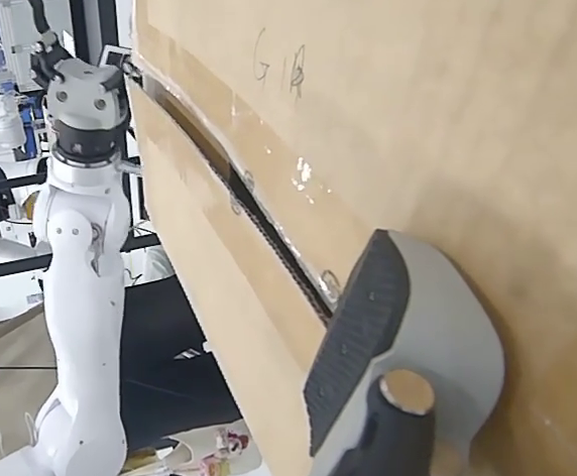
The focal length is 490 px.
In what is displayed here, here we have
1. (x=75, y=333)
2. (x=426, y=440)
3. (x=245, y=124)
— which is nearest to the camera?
(x=426, y=440)

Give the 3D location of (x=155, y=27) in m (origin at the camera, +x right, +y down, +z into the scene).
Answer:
(-0.068, -0.110, 0.241)

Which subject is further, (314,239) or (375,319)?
(314,239)

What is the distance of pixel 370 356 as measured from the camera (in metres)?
0.09

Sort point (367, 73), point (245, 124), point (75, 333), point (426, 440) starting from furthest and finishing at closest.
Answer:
point (75, 333)
point (245, 124)
point (367, 73)
point (426, 440)

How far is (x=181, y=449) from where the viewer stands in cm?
124.4

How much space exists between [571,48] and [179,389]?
0.95 metres

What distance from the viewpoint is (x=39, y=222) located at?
1.630 ft

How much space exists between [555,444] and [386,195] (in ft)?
0.17

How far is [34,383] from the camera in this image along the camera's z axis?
85.4 centimetres

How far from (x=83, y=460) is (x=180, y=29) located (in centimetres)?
52.6

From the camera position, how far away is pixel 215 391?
0.97 metres

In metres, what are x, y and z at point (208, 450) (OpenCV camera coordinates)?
(-0.209, 0.552, 1.286)

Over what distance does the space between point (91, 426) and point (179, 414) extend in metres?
0.41

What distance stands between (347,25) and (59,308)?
48.1cm

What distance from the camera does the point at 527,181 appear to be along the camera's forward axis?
86 millimetres

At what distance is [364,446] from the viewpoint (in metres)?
0.08

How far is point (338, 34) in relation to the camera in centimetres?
11.8

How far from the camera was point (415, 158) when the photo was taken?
0.348 ft

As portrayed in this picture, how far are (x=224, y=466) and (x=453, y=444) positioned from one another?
4.615ft

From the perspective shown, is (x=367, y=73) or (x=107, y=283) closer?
(x=367, y=73)

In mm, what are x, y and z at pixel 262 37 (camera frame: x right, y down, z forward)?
(-8, -61, 149)

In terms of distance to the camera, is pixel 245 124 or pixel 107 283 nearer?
pixel 245 124
